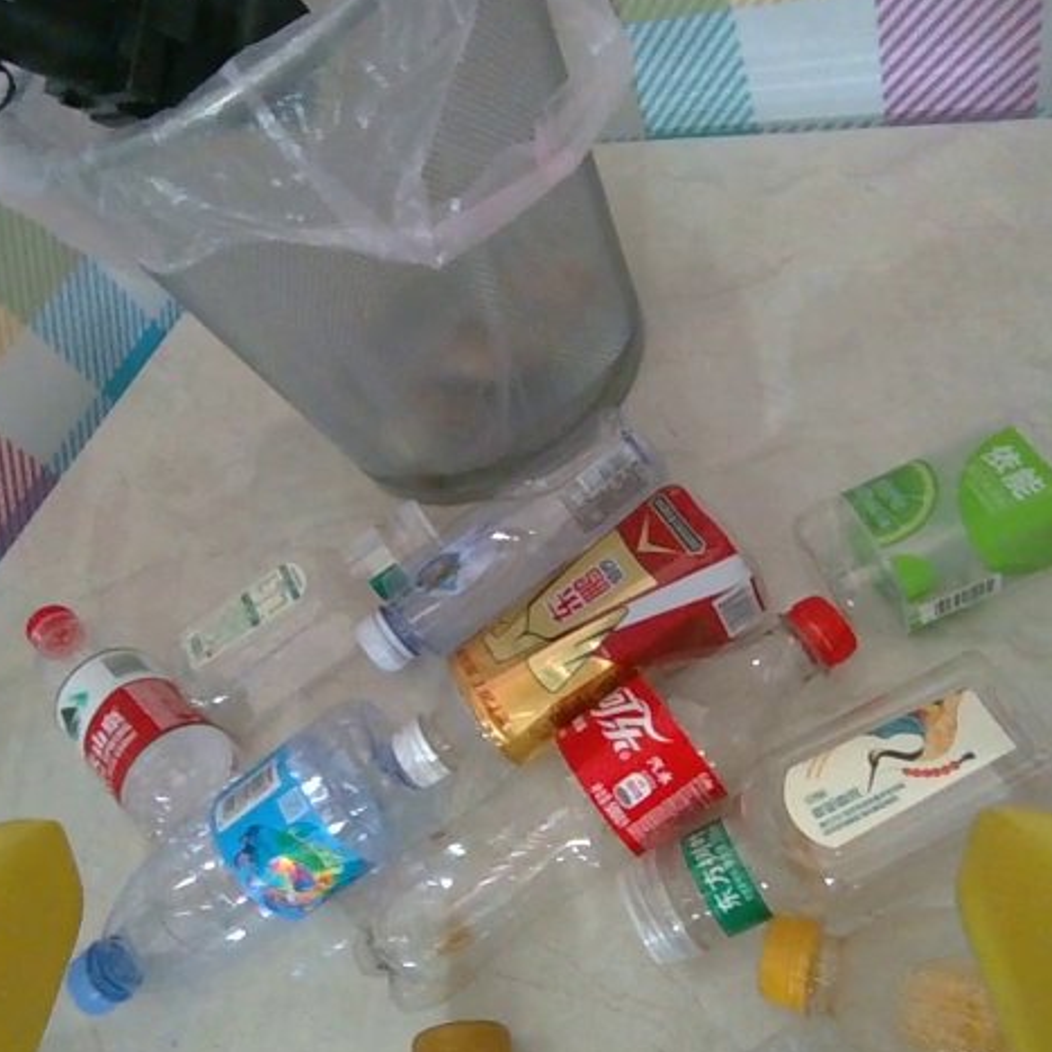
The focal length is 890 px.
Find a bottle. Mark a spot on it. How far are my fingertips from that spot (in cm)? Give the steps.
Where the fingertips would meet: at (515, 862), depth ≈ 9.3 cm
Bottle: at (163, 760), depth ≈ 45.2 cm
Ahead = object depth − fingertip depth = 45.2 − 9.3 = 35.9 cm
Right of the fingertips ≈ -17.5 cm
Down from the fingertips ≈ 8.4 cm
Total distance = √(ahead² + right² + down²) = √(35.9² + (-17.5)² + 8.4²) = 40.8 cm
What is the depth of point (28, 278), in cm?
75.3
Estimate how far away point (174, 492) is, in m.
0.669
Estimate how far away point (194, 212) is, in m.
0.343
